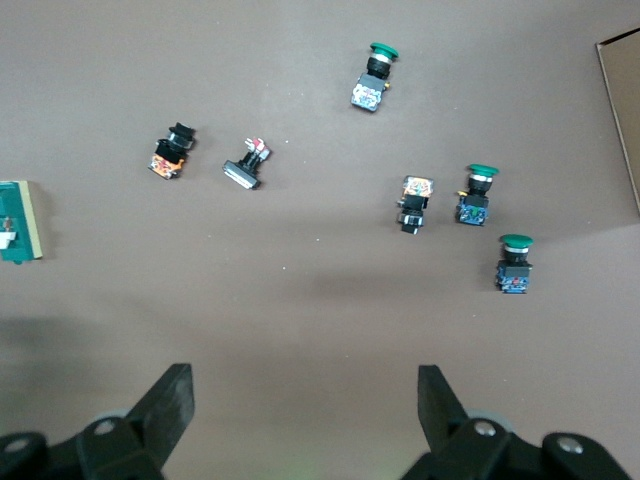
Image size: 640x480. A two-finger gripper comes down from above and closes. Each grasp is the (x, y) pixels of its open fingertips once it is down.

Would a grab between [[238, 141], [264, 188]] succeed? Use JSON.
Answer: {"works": true}

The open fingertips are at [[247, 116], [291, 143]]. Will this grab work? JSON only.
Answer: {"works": false, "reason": "misses"}

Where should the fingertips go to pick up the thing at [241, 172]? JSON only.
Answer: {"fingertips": [[226, 153], [269, 180]]}

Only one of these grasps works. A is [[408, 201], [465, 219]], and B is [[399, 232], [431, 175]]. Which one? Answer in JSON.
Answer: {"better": "B", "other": "finger_hits_object"}

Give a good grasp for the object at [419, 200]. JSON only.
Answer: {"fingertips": [[391, 199], [431, 208]]}

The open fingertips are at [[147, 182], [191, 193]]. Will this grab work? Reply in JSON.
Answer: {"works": false, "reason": "misses"}

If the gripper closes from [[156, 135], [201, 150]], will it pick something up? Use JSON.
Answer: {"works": true}

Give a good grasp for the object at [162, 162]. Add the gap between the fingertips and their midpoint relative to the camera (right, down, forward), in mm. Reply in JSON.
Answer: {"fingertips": [[152, 136], [202, 159]], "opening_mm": 78, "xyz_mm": [-205, -132, 543]}

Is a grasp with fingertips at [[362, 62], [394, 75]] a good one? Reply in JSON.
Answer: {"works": true}

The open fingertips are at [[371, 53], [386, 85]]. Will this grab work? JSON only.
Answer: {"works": false, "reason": "too_narrow"}

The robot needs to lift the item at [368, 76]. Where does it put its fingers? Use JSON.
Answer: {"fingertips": [[354, 71], [397, 87]]}

